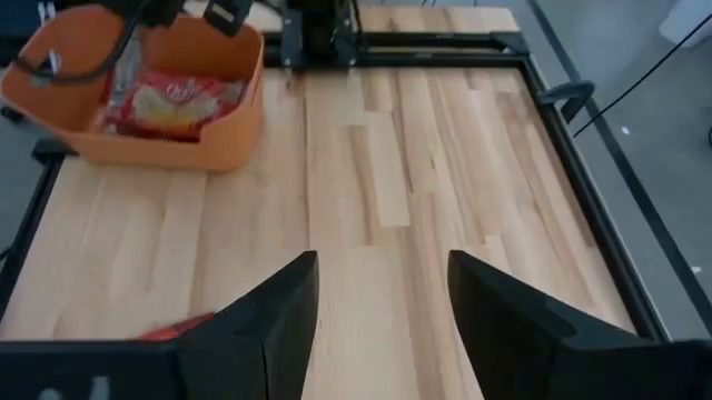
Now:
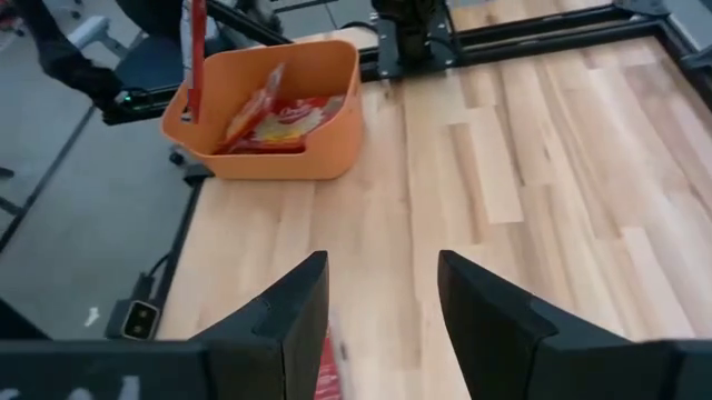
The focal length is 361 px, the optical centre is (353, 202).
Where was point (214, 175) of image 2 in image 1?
[77, 154]
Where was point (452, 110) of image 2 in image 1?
[351, 111]
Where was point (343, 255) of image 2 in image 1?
[237, 251]
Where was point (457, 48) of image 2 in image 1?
[361, 48]
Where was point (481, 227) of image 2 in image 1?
[373, 229]
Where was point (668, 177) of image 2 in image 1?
[520, 193]
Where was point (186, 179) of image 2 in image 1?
[36, 155]
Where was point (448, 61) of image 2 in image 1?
[352, 61]
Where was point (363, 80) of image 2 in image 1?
[264, 67]
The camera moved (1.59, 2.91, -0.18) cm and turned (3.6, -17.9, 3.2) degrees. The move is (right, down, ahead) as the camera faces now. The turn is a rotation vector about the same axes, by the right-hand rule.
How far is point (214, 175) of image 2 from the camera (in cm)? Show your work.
In image 1: (77, 154)
Lens distortion: small
With the camera's turn undone = (77, 154) rotated by (-3.6, 17.9, -3.2) degrees = (225, 193)
Disparity in y = 193 - 175 = 18 px
Pixels from centre = 193 - 202 = -9 px
Depth = (focal length · move down - pixels from centre · move ahead) / disparity = (361 · 2.91 - (-9) · (-0.18)) / 18 = (1050.51 - 1.62) / 18 = 1048.89 / 18 = 58.3 cm
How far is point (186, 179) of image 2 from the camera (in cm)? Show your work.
In image 1: (36, 155)
Lens distortion: small
With the camera's turn undone = (36, 155) rotated by (-3.6, 17.9, -3.2) degrees = (197, 196)
Disparity in y = 196 - 179 = 17 px
Pixels from centre = 196 - 202 = -6 px
Depth = (focal length · move down - pixels from centre · move ahead) / disparity = (361 · 2.91 - (-6) · (-0.18)) / 17 = (1050.51 - 1.08) / 17 = 1049.43 / 17 = 61.7 cm
